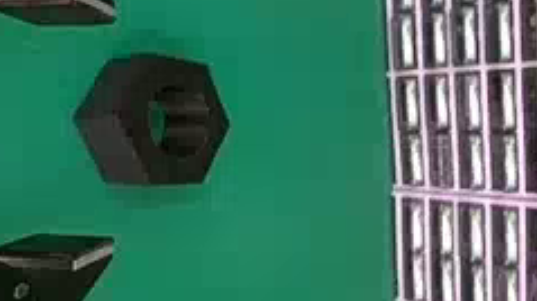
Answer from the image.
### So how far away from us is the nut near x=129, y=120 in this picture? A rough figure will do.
About 0.30 metres.

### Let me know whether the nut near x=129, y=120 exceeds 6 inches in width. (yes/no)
No.

